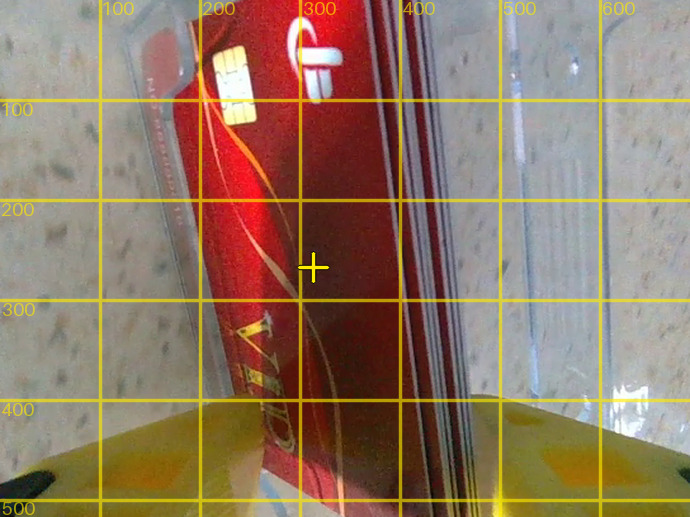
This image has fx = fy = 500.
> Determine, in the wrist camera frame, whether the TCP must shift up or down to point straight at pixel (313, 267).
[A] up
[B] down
A
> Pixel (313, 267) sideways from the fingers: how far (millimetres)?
Left: 7 mm.
